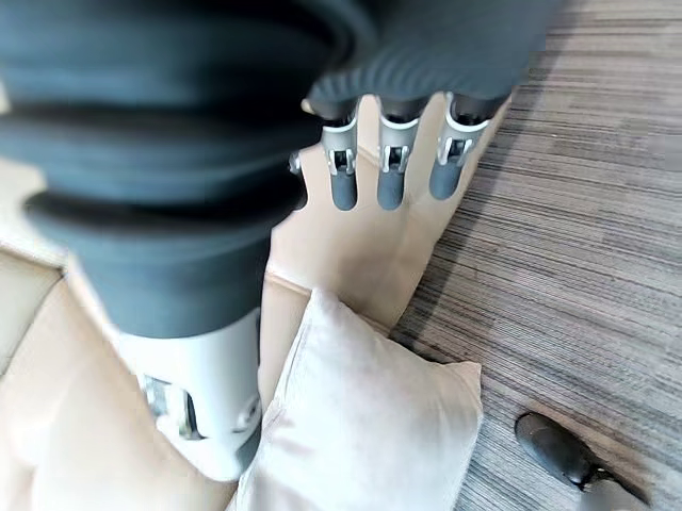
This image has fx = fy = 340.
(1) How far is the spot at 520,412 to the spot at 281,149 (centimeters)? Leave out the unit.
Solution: 63.8
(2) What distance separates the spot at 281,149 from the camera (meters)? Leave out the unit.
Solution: 0.064
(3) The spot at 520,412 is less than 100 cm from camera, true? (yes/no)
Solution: Yes
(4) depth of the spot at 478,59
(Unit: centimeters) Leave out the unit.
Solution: 8.2
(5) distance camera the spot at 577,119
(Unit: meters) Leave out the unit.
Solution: 0.648
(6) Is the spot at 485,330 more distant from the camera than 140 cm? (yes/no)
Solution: No
